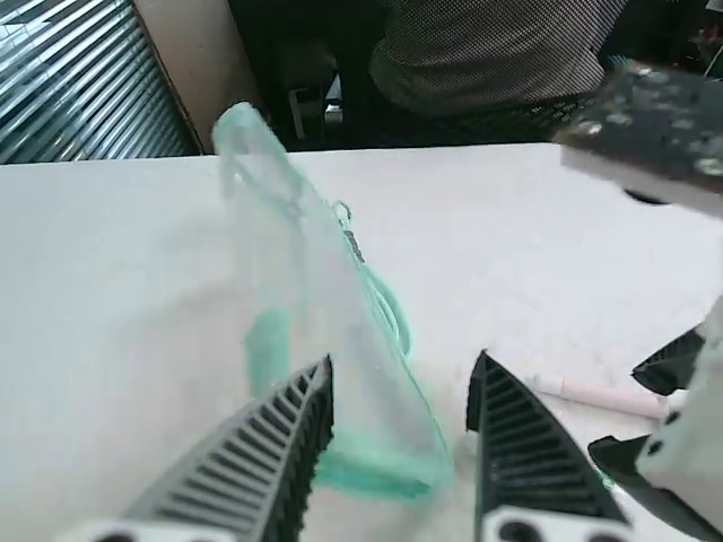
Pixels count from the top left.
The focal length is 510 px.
<question>Check whether the distance from the camera to the spot at pixel x=145, y=313 exceeds 20cm.</question>
<answer>yes</answer>
<question>Need the farther of the spot at pixel x=467, y=486 and the spot at pixel x=435, y=272 from the camera. Use a full sentence.</question>
<answer>Seen from the camera, of the spot at pixel x=467, y=486 and the spot at pixel x=435, y=272 the further one is the spot at pixel x=435, y=272.</answer>
<question>does the spot at pixel x=519, y=157 exceed 76cm in distance from the camera</question>
<answer>no</answer>
<question>Work out how far the spot at pixel x=205, y=407 is from the camera's viewpoint. [cm] A rough figure will do. Use a full sentence.</question>
<answer>From the lens, the spot at pixel x=205, y=407 is about 28cm away.</answer>
